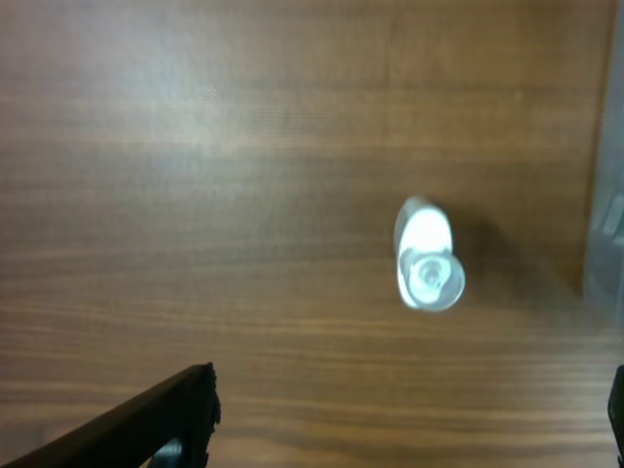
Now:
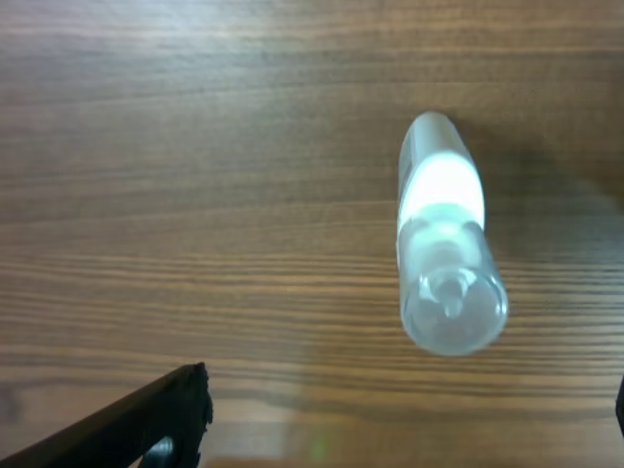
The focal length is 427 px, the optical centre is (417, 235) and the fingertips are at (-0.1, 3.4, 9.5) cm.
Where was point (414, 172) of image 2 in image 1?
[409, 221]
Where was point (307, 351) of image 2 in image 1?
[313, 388]
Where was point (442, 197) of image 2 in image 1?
[426, 238]
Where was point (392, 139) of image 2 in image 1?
[389, 215]
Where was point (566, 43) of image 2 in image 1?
[504, 157]
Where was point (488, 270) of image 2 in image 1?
[458, 266]
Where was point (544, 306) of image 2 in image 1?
[504, 346]
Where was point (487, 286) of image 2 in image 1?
[457, 274]
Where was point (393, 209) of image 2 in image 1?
[391, 259]
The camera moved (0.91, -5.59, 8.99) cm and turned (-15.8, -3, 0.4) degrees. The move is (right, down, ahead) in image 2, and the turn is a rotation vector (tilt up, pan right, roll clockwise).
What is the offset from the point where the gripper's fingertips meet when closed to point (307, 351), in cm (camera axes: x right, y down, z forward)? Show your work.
Match in image 1: (313, 388)
Lens distortion: small
With the camera's turn undone = (313, 388) rotated by (15.8, 3, -0.4) degrees = (342, 264)
Disparity in y = 264 − 351 = -87 px
Pixels from centre = 264 − 235 = 29 px
Depth = (focal length × move down − pixels from centre × move ahead) ÷ disparity = (427 × (-5.59) − 29 × 8.99) ÷ (-87) = (-2386.93 − 260.71) ÷ (-87) = -2647.64 ÷ (-87) = 30.4 cm
Right of the camera = (x − centre x) × depth ÷ focal length = (307 − 417) × 30.4 ÷ 427 = -7.8 cm
Down from the camera = (y − centre y) × depth ÷ focal length = (351 − 235) × 30.4 ÷ 427 = 8.3 cm
From the fingertips = (right, down, depth) − fingertips = (-7.8, 8.3, 30.4) − (-0.1, 3.4, 9.5) = (-7.7, 4.9, 20.9) cm
Would the fingertips close on that exact spot? no
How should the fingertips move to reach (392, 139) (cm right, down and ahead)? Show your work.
Match in image 1: (389, 215)
Lens distortion: small
With the camera's turn undone = (389, 215) rotated by (15.8, 3, -0.4) degrees = (410, 93)
Disparity in y = 93 − 139 = -46 px
Pixels from centre = 93 − 235 = -142 px
Depth = (focal length × move down − pixels from centre × move ahead) ÷ disparity = (427 × (-5.59) − (-142) × 8.99) ÷ (-46) = (-2386.93 − (-1276.58)) ÷ (-46) = -1110.35 ÷ (-46) = 24.1 cm
Right of the camera = (x − centre x) × depth ÷ focal length = (392 − 417) × 24.1 ÷ 427 = -1.4 cm
Down from the camera = (y − centre y) × depth ÷ focal length = (139 − 235) × 24.1 ÷ 427 = -5.4 cm
From the fingertips = (right, down, depth) − fingertips = (-1.4, -5.4, 24.1) − (-0.1, 3.4, 9.5) = (-1.3, -8.8, 14.6) cm
Would the fingertips close on that exact spot? no
